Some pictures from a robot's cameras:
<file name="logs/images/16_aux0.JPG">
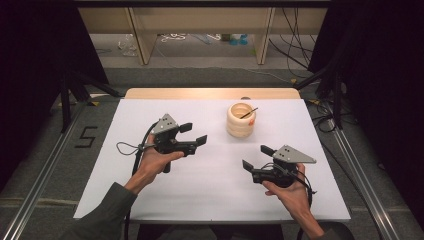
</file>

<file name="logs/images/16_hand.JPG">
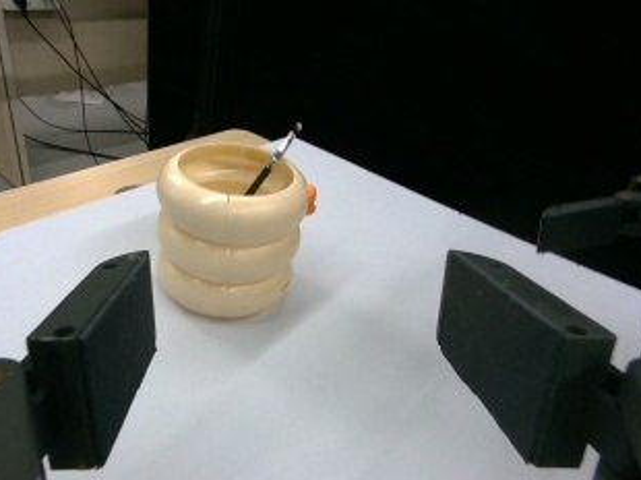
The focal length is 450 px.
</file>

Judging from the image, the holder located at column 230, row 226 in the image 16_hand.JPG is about 0.130 m long.
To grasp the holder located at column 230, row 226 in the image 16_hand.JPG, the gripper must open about 0.092 m.
